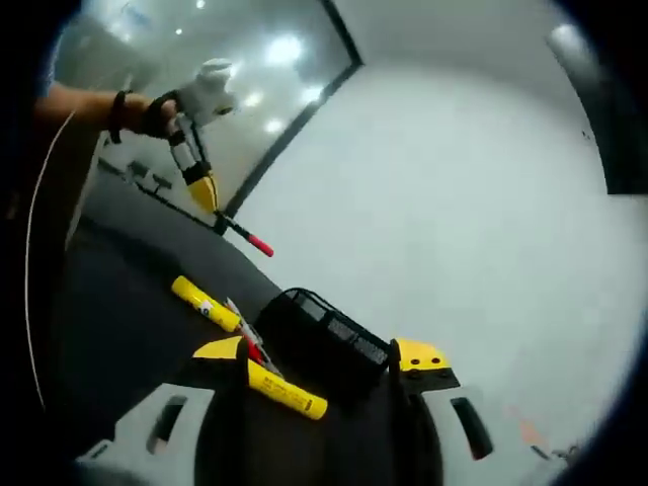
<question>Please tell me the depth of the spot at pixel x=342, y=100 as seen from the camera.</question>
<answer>41.4 in</answer>
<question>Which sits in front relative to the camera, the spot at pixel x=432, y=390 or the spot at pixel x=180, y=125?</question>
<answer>the spot at pixel x=432, y=390</answer>
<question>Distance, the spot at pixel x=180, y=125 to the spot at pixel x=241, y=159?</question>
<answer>34.3 in</answer>
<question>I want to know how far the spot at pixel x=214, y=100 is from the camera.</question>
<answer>7.3 in</answer>
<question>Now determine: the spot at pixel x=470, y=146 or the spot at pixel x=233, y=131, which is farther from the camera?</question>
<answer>the spot at pixel x=233, y=131</answer>
